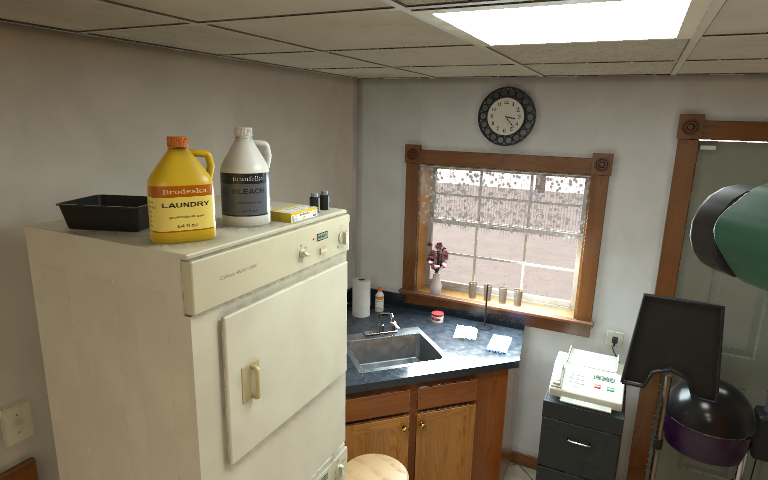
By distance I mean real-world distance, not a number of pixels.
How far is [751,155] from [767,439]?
4.222 feet

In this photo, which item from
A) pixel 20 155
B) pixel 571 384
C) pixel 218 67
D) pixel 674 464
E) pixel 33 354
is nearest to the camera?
pixel 20 155

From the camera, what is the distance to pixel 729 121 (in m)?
2.400

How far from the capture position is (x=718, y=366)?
222.1 cm

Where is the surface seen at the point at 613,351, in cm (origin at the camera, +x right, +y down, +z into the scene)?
(126.3, 61.4, 282.7)

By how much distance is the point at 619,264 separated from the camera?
2.751m

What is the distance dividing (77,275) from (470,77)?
7.390ft

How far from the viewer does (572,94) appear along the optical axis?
8.820 feet

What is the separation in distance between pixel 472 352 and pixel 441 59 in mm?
1499

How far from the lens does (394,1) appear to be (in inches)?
42.13

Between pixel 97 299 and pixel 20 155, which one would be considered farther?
pixel 20 155

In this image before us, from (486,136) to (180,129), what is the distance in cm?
165.2

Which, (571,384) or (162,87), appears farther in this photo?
(571,384)

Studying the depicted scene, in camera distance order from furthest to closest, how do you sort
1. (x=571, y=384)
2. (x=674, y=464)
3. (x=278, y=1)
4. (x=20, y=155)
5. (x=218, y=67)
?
(x=674, y=464) > (x=571, y=384) > (x=218, y=67) > (x=20, y=155) > (x=278, y=1)

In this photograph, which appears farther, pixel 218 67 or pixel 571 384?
pixel 571 384

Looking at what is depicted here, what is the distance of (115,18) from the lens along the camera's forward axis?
1.363 m

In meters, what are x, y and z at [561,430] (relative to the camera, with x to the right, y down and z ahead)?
(0.884, 0.949, 2.557)

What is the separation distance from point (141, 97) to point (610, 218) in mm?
2288

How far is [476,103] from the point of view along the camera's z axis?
2917 millimetres

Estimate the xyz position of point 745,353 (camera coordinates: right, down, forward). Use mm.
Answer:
(1817, 571, 2582)

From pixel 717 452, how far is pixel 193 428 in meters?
2.247

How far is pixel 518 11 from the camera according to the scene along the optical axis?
1.107 metres

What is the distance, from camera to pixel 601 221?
2.731 m
